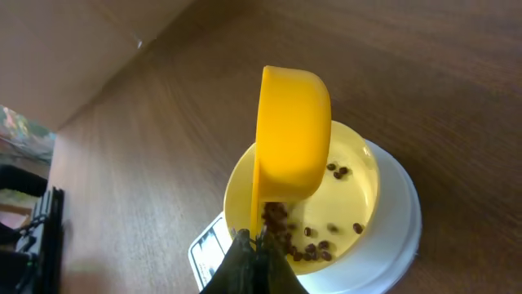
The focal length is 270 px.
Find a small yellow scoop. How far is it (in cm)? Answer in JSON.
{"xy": [294, 113], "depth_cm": 10.3}
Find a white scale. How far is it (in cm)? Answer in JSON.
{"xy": [372, 266], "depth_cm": 18.2}
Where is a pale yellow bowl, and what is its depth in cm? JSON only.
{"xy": [341, 205], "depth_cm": 20.9}
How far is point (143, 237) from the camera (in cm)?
37.2
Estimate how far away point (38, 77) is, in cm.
74.6
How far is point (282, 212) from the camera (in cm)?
22.8
